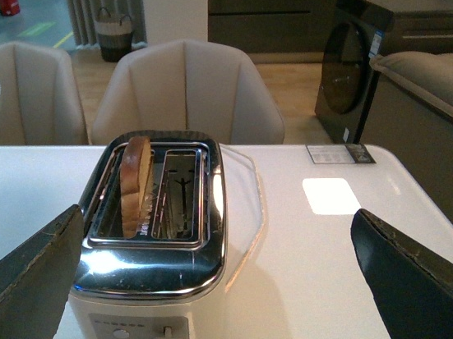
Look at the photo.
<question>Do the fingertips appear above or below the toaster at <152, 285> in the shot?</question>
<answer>above</answer>
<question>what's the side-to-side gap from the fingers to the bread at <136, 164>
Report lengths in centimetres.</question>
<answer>left by 6</answer>
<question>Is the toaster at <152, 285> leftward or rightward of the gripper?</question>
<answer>left</answer>
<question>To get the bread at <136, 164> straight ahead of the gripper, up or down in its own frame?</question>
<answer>down</answer>
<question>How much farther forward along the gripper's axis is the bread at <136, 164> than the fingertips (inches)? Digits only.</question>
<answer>8</answer>
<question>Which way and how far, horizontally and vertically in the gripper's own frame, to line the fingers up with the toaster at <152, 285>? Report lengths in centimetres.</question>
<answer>left by 4 and down by 16</answer>
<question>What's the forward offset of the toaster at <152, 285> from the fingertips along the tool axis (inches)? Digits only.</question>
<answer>4</answer>
